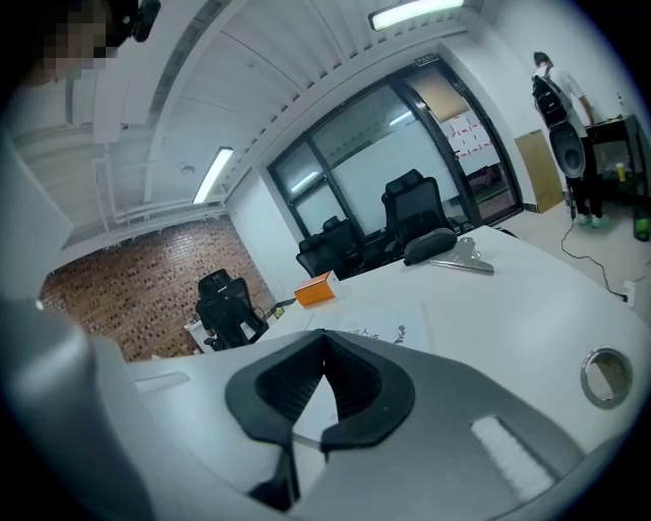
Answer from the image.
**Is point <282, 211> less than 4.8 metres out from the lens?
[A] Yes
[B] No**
[A]

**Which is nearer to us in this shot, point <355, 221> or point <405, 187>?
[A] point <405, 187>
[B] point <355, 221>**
[A]

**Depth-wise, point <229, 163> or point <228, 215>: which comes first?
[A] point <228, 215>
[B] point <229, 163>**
[B]

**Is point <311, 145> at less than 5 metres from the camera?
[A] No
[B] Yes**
[B]

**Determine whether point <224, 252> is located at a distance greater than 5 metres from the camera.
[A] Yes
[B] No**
[B]

